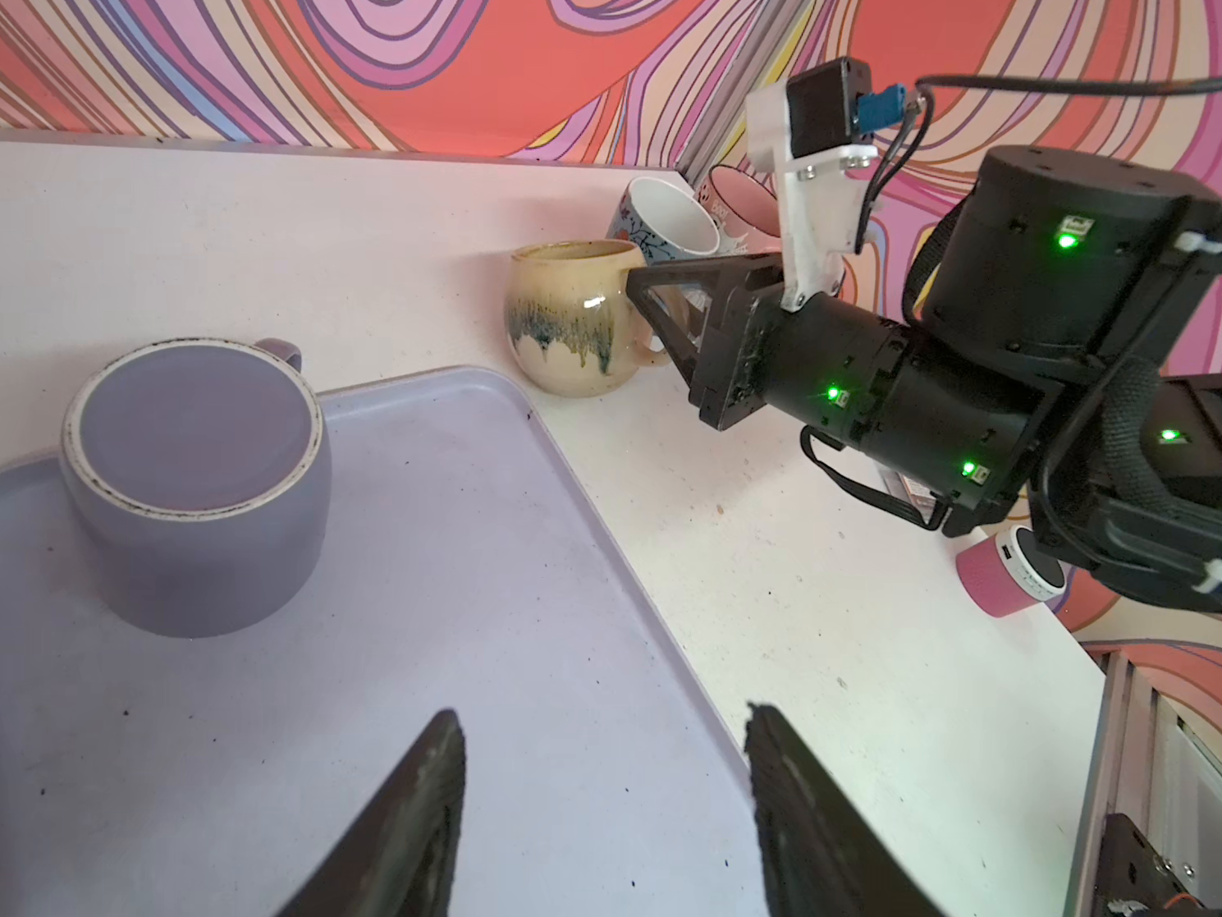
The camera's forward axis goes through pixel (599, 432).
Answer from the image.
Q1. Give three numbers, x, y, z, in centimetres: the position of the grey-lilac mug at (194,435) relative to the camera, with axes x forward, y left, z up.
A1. [19.2, 14.5, -0.2]

